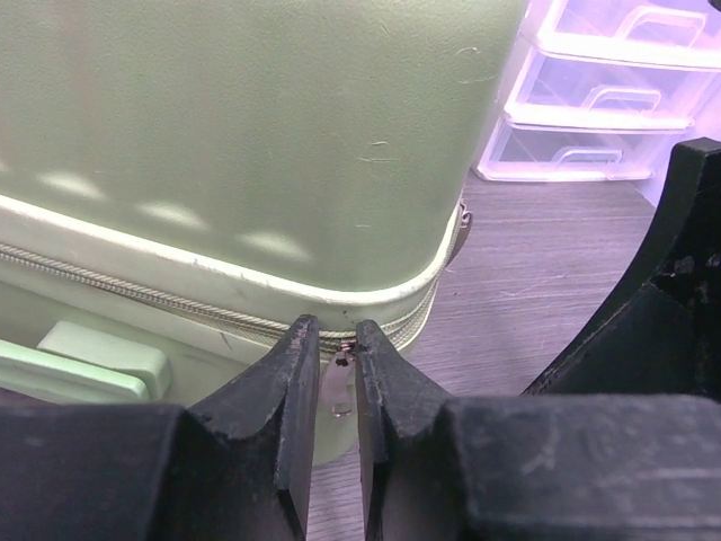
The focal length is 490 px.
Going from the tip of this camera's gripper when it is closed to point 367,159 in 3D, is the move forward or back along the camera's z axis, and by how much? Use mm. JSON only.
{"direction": "back", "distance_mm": 35}

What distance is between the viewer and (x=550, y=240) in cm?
44.9

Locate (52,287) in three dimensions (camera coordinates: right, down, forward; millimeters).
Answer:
(-106, 6, 162)

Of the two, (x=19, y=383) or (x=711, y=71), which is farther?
(x=711, y=71)

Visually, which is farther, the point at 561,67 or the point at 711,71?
the point at 711,71

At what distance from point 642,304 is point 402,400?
0.125 metres

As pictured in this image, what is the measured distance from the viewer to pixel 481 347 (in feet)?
1.124

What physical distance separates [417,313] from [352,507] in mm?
137

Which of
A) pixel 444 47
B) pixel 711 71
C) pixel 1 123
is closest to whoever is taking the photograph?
pixel 444 47

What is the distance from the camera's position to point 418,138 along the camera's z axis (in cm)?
11.3

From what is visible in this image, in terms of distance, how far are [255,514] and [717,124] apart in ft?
1.988

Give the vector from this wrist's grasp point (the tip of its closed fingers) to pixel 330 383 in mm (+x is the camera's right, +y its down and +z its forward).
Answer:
(-3, 20, 18)

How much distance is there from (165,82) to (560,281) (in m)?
0.372

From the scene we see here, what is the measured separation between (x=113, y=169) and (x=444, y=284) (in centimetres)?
28.5

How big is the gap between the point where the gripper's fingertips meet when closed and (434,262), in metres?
0.039

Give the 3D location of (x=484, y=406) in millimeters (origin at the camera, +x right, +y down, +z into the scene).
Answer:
(9, 10, 36)

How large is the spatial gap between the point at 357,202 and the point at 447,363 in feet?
0.743

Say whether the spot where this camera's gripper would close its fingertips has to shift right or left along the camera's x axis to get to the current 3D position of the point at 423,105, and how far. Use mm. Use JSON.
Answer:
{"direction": "right", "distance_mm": 21}

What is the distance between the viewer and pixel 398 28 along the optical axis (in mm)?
98

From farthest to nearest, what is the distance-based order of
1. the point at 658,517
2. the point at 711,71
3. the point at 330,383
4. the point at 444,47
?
the point at 711,71
the point at 330,383
the point at 444,47
the point at 658,517

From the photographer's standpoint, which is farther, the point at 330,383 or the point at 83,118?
the point at 330,383

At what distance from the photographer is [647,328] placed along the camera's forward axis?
17.3cm

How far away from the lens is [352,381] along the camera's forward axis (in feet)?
0.543

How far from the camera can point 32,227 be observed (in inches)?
5.56

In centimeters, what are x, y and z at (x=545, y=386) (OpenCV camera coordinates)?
(7.0, 4.4, 18.7)

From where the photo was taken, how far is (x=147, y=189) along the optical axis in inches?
5.10

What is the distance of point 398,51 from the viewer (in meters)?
0.099
